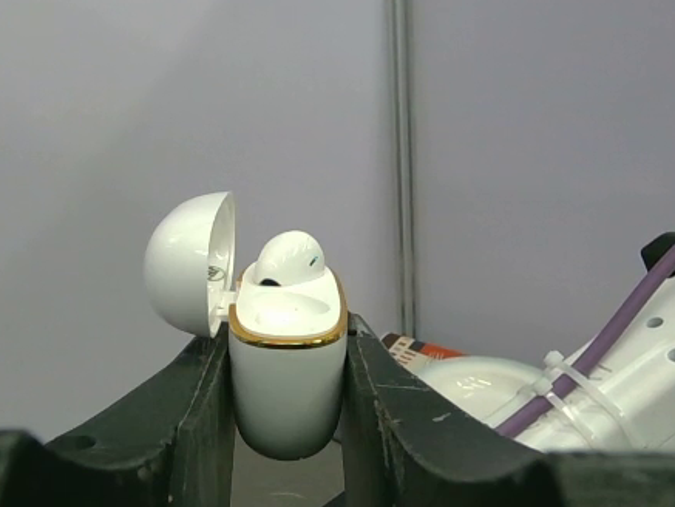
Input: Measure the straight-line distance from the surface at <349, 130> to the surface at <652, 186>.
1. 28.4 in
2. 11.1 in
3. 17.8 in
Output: 3. 17.8 in
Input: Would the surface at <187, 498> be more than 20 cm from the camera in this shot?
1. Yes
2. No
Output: 2. No
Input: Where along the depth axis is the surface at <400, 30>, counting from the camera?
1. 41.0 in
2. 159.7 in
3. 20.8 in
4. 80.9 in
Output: 1. 41.0 in
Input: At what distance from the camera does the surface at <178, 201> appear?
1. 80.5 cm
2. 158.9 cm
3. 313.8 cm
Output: 1. 80.5 cm
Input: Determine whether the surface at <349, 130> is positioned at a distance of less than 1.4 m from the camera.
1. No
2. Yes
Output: 2. Yes
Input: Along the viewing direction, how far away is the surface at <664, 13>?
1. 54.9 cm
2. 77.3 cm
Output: 2. 77.3 cm
